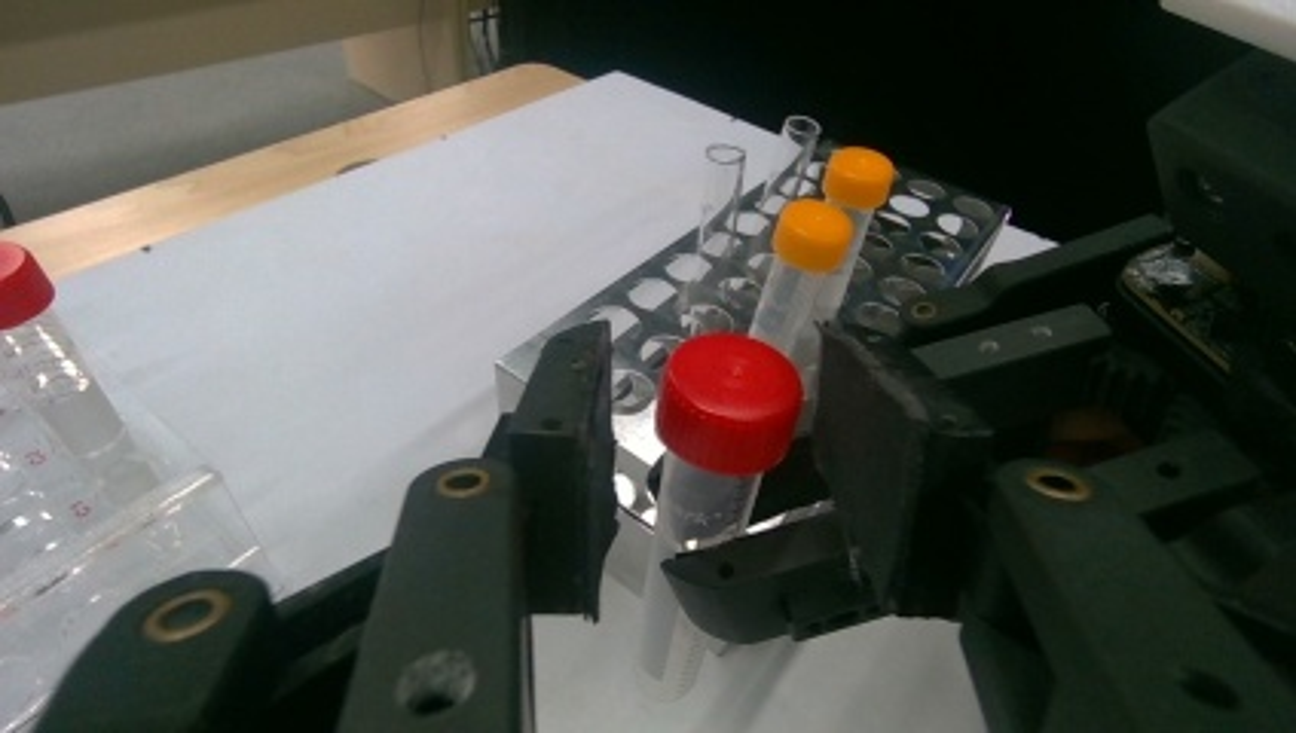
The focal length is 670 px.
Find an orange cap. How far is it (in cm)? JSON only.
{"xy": [811, 230], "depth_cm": 18.0}
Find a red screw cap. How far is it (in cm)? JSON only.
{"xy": [732, 383], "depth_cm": 10.0}
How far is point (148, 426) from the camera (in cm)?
18.3
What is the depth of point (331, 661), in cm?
6.5
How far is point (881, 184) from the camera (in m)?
0.210
